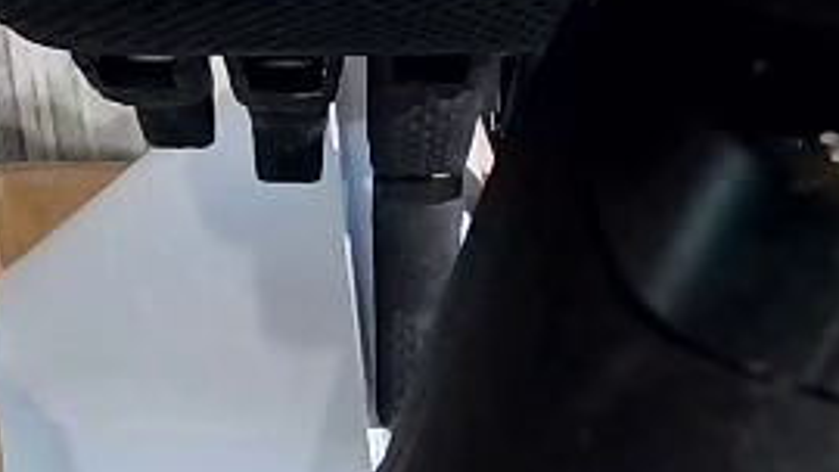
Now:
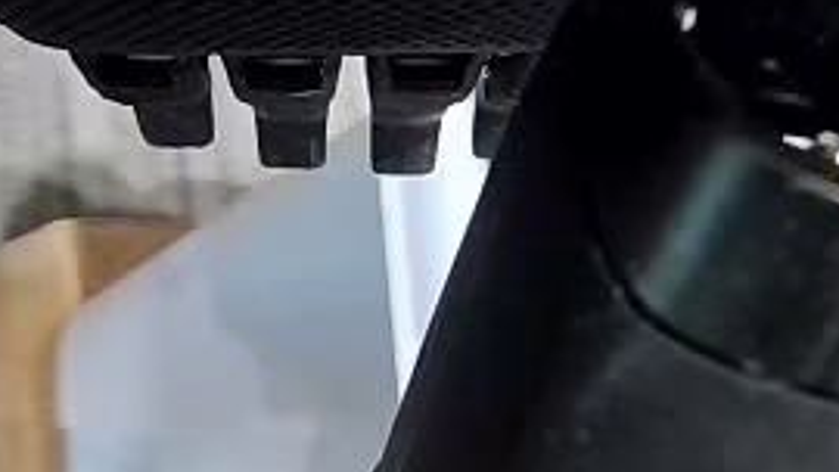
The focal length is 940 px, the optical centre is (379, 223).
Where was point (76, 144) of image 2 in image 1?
[17, 76]
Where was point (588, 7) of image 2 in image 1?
on the gripper
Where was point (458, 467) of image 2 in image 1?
on the gripper
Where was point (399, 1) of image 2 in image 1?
on the gripper
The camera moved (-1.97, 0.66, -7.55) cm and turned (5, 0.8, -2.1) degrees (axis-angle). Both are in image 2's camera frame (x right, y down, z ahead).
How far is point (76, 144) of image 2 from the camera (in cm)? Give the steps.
Match in image 1: (17, 76)
Lens distortion: small
Without the rotation = (17, 76) rotated by (-5, -0.8, 2.1) degrees = (10, 145)
Shift in x = 10 - 76 = -66 px
Pixels from centre = 10 - 379 = -369 px
Depth = (focal length * move right - pixels from centre * move ahead) / shift = (940 * (-1.97) - (-369) * (-7.55)) / (-66) = (-1851.8 - 2785.95) / (-66) = -4637.75 / (-66) = 70.3 cm
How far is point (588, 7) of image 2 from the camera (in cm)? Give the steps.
Match in image 1: it moves with the camera, so can't triangulate
Estimated depth ~ 6.7 cm
